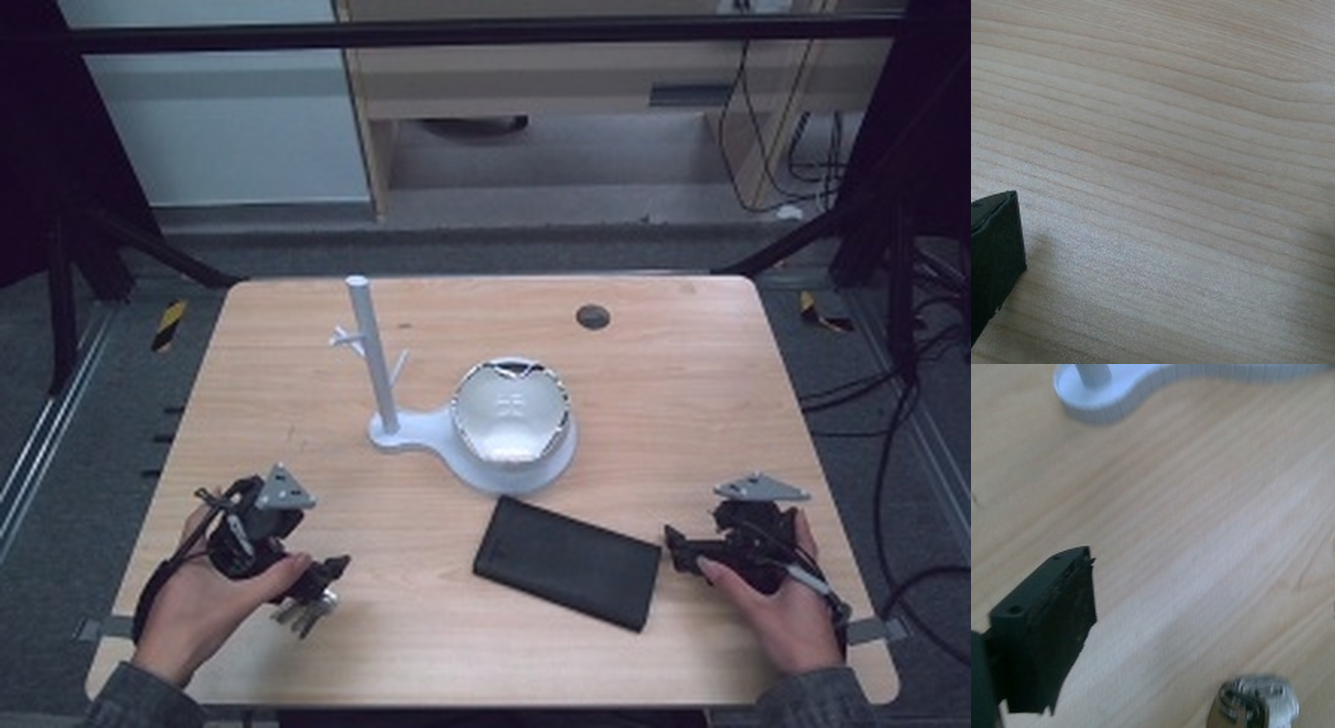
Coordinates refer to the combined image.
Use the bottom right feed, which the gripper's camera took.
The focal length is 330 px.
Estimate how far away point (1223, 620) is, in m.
0.17
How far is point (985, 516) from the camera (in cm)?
20.3
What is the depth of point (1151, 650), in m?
0.17
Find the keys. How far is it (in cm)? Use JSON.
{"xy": [1255, 705], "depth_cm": 14.4}
